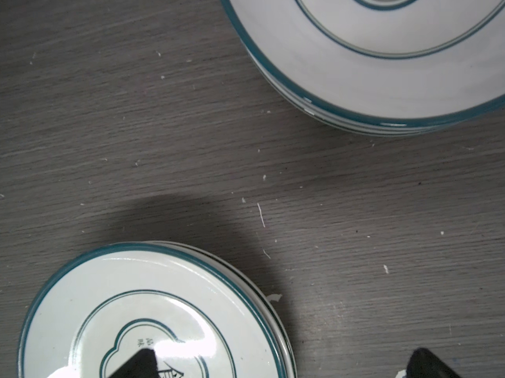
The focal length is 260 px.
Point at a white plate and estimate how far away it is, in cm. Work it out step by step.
Pixel: (135, 295)
Endpoints: (20, 340), (277, 344)
Apparent span = √((277 − 20)² + (344 − 340)²) = 257 px
Real span ≈ 15.9 cm
Distance = focal length × real span ÷ apparent span = 260 × 15.9 ÷ 257 = 16.1 cm
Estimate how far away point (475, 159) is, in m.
0.166
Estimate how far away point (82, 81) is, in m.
0.187
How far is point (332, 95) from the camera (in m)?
0.129
